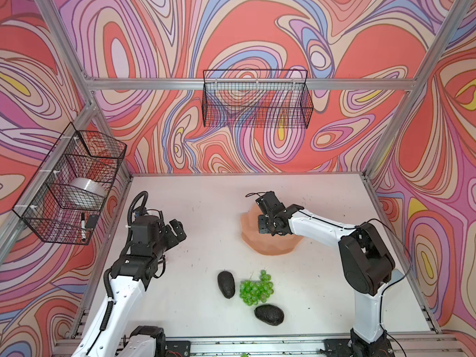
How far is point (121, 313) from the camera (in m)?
0.464
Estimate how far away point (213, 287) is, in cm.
88.2
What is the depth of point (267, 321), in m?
0.774
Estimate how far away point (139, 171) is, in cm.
125.8
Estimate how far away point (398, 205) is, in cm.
105.7
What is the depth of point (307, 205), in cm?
113.1
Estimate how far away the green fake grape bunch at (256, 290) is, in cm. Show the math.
Real size ≈ 11.4 cm
Opposite edges: (241, 298), (271, 282)
Size in the image = √((271 - 241)² + (298 - 282)²) = 34 px
Focal length ≈ 250 px
Depth = focal length · real size / size in the image = 250 · 11.4 / 34 = 83.8 cm
